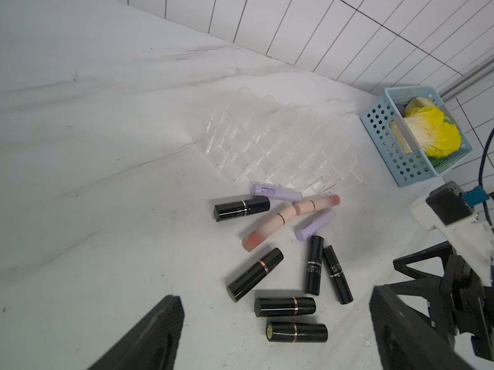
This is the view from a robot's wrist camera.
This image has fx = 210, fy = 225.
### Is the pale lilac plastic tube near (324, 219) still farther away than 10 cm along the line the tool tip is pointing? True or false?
True.

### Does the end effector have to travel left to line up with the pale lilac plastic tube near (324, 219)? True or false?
False.

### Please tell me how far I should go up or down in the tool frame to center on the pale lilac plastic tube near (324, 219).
Down 11.8 cm.

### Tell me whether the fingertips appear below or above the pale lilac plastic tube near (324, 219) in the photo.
Below.

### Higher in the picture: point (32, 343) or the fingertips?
The fingertips.

